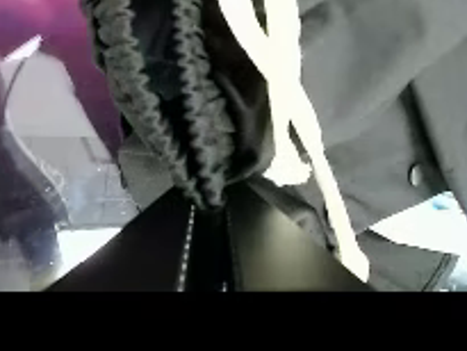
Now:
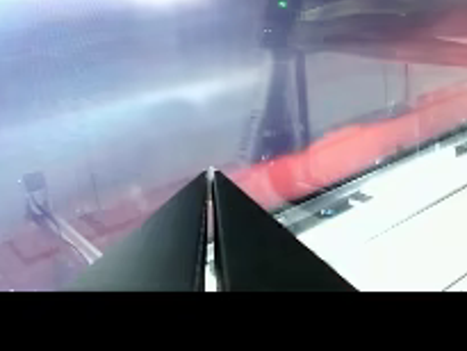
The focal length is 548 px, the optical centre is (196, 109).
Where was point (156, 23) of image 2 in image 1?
out of view
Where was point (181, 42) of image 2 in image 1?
out of view
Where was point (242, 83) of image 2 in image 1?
out of view
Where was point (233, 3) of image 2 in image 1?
out of view
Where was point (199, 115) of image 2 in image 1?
out of view
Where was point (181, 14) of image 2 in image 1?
out of view
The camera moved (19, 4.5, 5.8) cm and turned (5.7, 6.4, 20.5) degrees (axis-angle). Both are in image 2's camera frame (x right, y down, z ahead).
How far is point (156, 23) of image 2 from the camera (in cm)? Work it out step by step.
Match in image 1: out of view, so can't triangulate
Estimated depth ≈ 35.6 cm
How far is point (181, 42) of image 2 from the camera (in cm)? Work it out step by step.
Match in image 1: out of view, so can't triangulate
Estimated depth ≈ 36.8 cm
